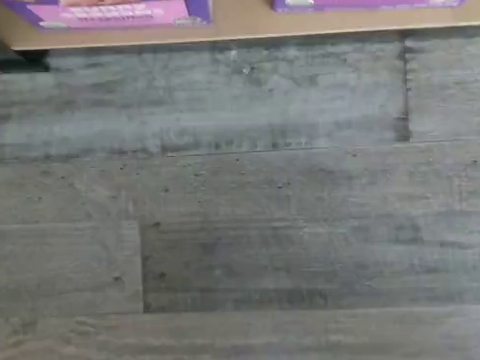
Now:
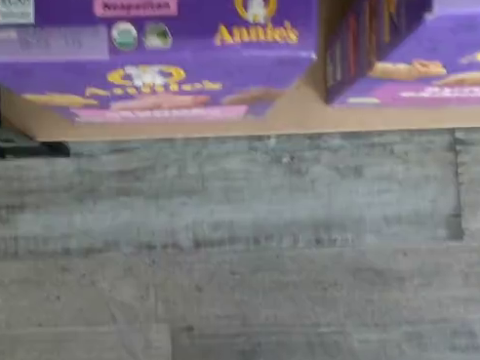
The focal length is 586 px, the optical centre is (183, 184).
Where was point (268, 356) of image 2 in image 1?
[227, 249]
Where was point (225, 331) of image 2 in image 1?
[189, 227]
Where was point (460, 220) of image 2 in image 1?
[408, 123]
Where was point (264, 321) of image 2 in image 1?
[224, 218]
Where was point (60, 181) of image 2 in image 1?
[41, 94]
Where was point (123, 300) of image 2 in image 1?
[98, 199]
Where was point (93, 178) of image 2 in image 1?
[70, 90]
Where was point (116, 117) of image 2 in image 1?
[73, 18]
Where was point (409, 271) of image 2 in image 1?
[357, 171]
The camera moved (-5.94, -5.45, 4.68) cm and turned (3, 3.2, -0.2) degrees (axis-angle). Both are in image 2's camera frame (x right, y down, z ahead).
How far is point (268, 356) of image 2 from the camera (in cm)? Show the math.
Same point in image 1: (227, 249)
Lens distortion: small
With the camera's turn undone = (227, 249) rotated by (-3, -3.2, 0.2) degrees = (194, 280)
Shift in y = 280 - 356 = -76 px
Pixels from centre = 280 - 184 = 96 px
Depth = (focal length · move down - pixels from centre · move ahead) / shift = (586 · (-5.45) - 96 · 4.68) / (-76) = (-3193.7 - 449.28) / (-76) = -3642.98 / (-76) = 47.9 cm
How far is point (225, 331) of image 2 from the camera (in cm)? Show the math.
Same point in image 1: (189, 227)
Lens distortion: small
With the camera's turn undone = (189, 227) rotated by (-3, -3.2, 0.2) degrees = (156, 258)
Shift in y = 258 - 331 = -73 px
Pixels from centre = 258 - 184 = 74 px
Depth = (focal length · move down - pixels from centre · move ahead) / shift = (586 · (-5.45) - 74 · 4.68) / (-73) = (-3193.7 - 346.32) / (-73) = -3540.02 / (-73) = 48.5 cm
